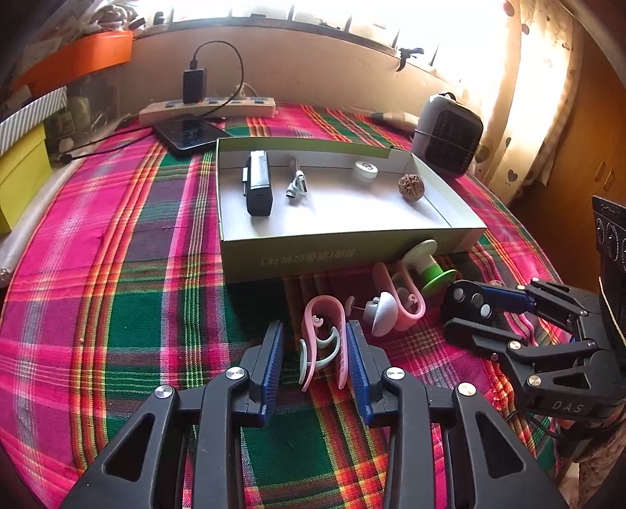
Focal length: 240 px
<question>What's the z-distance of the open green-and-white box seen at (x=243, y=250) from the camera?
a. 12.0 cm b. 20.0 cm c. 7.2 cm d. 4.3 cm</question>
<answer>a.</answer>
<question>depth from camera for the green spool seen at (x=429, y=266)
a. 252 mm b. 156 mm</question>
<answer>b.</answer>
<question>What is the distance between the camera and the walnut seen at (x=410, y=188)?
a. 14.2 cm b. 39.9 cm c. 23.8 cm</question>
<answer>c.</answer>
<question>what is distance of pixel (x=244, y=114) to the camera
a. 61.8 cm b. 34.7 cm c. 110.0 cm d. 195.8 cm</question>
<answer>b.</answer>
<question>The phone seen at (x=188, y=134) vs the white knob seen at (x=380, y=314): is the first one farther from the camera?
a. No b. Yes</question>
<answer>b.</answer>
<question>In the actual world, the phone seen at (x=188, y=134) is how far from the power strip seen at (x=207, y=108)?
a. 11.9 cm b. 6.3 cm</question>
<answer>a.</answer>
